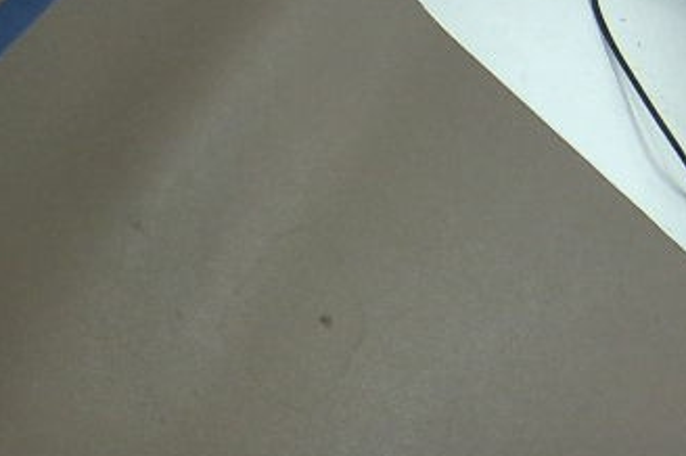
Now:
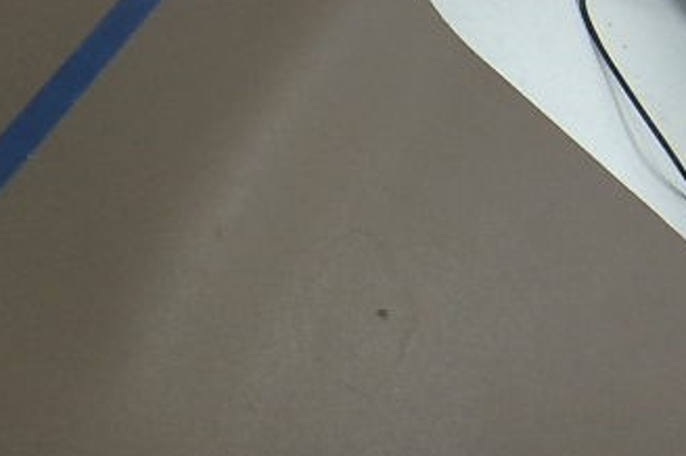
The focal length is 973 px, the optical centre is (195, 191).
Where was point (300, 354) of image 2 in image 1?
[225, 363]
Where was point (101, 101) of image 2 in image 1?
[12, 74]
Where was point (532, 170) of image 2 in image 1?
[509, 167]
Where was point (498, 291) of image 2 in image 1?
[463, 300]
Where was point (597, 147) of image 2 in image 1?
[603, 149]
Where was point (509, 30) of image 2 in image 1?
[511, 22]
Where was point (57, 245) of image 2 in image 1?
out of view
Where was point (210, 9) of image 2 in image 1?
out of view
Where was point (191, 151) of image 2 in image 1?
[113, 133]
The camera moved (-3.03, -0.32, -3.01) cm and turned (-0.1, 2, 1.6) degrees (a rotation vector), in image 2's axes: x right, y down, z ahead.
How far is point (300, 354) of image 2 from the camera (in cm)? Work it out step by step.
Same point in image 1: (225, 363)
Lens distortion: small
With the camera's turn undone = (225, 363) rotated by (0.1, -2, -1.6) degrees = (196, 361)
Disparity in x = 196 - 300 = -104 px
Pixels from centre = 196 - 195 = 1 px
Depth = (focal length × move right - pixels from centre × move ahead) / disparity = (973 × (-3.03) - 1 × (-3.01)) / (-104) = (-2948.19 - (-3.01)) / (-104) = -2945.18 / (-104) = 28.3 cm
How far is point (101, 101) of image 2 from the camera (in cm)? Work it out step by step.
Same point in image 1: (12, 74)
Lens distortion: small
With the camera's turn undone = (12, 74) rotated by (0.1, -2, -1.6) degrees = (-27, 77)
Disparity in x = -27 - 101 = -128 px
Pixels from centre = -27 - 195 = -222 px
Depth = (focal length × move right - pixels from centre × move ahead) / disparity = (973 × (-3.03) - (-222) × (-3.01)) / (-128) = (-2948.19 - 668.22) / (-128) = -3616.41 / (-128) = 28.3 cm
